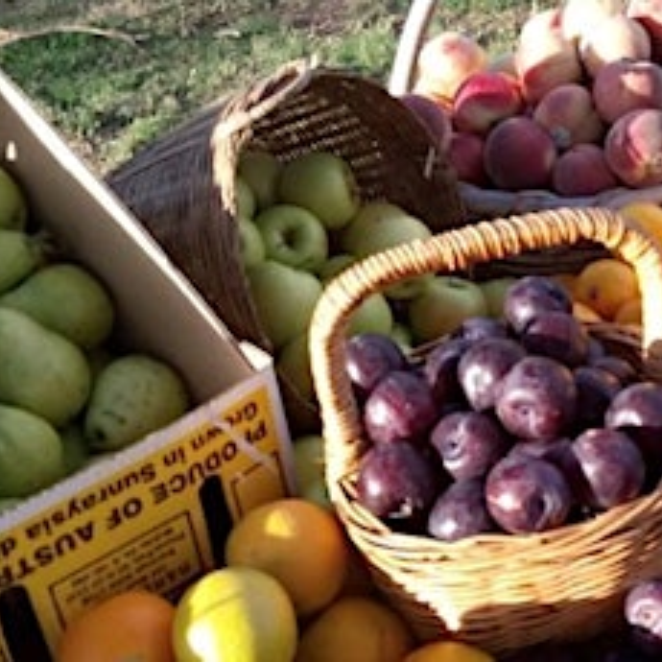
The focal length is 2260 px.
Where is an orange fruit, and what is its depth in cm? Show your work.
Position in the image: (292, 551)
Edges: (243, 516), (343, 582)
Size in the image = √((343 − 243)² + (582 − 516)²) = 120 px
Actual size ≈ 7.8 cm
Depth = focal length × actual size / size in the image = 2260 × 7.8 / 120 = 146.9 cm
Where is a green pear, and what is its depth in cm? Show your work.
Position in the image: (64, 303)
Edges: (15, 286), (113, 320)
Size in the image = √((113 − 15)² + (320 − 286)²) = 104 px
Actual size ≈ 7.2 cm
Depth = focal length × actual size / size in the image = 2260 × 7.2 / 104 = 156.5 cm
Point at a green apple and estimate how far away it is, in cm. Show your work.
Position in the image: (283, 300)
Edges: (271, 260), (292, 338)
Size in the image = √((292 − 271)² + (338 − 260)²) = 81 px
Actual size ≈ 5.9 cm
Depth = focal length × actual size / size in the image = 2260 × 5.9 / 81 = 164.6 cm
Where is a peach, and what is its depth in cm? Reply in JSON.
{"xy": [643, 148], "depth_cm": 194.1}
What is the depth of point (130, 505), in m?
1.46
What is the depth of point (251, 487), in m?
1.53
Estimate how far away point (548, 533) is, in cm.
140.8
